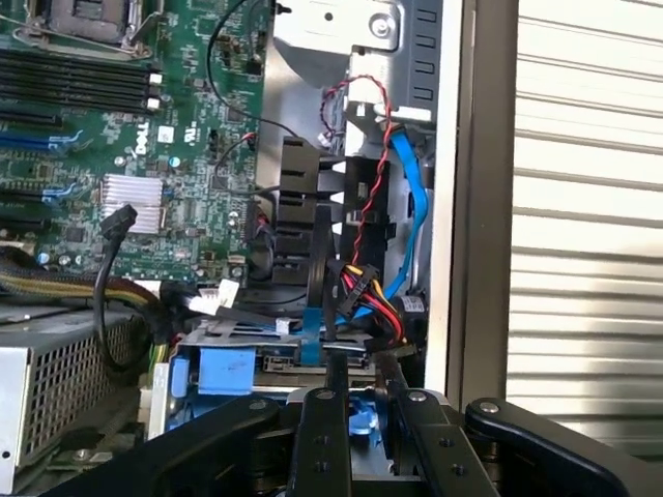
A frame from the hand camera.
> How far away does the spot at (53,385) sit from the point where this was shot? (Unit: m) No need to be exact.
0.20 m
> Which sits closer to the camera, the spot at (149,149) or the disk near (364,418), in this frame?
the disk near (364,418)
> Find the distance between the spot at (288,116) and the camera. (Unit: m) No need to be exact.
0.36 m
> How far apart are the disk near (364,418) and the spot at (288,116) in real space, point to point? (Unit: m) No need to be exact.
0.26 m
